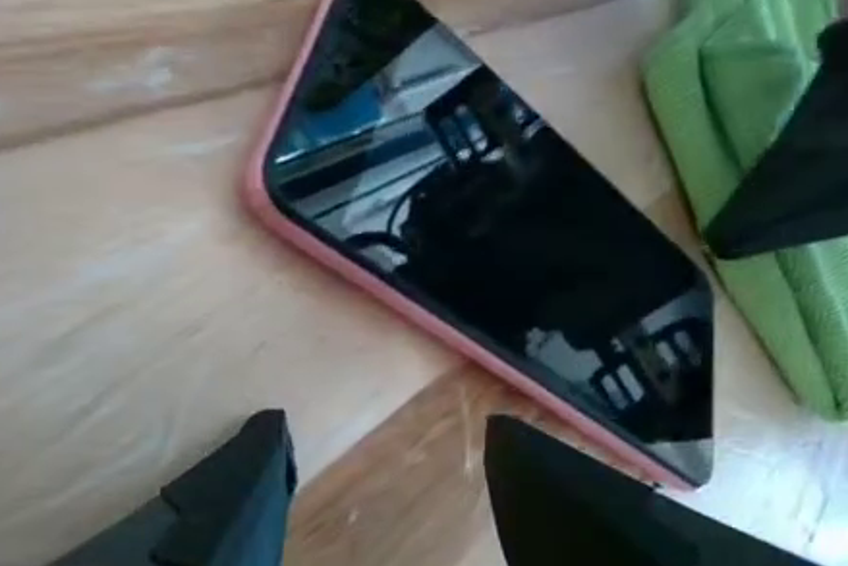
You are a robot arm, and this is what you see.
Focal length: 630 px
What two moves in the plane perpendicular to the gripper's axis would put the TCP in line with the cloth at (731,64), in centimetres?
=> Right 12.6 centimetres, up 7.2 centimetres.
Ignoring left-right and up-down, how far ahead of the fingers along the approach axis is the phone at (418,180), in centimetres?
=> 3.9 centimetres.
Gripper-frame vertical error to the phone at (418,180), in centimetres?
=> Up 4.2 centimetres.
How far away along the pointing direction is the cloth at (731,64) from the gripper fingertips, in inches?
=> 5.4 inches.
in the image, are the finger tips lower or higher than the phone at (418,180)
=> Lower.
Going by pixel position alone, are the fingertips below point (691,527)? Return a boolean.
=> False.
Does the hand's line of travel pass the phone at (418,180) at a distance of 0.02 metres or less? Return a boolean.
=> False
